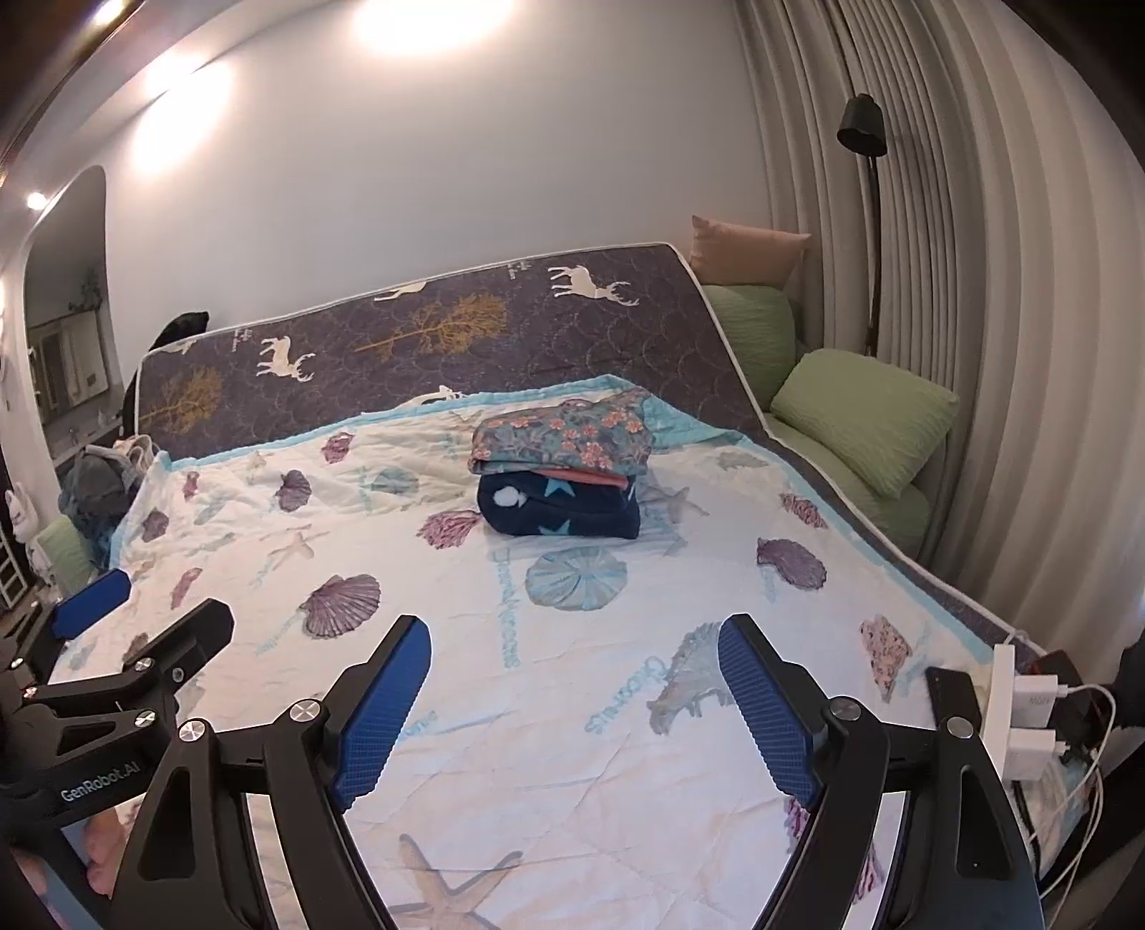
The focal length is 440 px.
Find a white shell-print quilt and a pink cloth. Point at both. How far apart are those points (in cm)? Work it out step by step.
White shell-print quilt: pixel (574, 773), depth ≈ 25.8 cm
Pink cloth: pixel (550, 473), depth ≈ 51.3 cm
Offset across the image ≈ 21.9 cm
Depth offset = 51.3 - 25.8 = 25.5 cm
Distance = √(offset across the image² + depth offset²) = √(21.9² + 25.5²) = 33.6 cm
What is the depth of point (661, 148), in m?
1.13
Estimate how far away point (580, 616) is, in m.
0.41
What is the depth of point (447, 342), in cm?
111.0
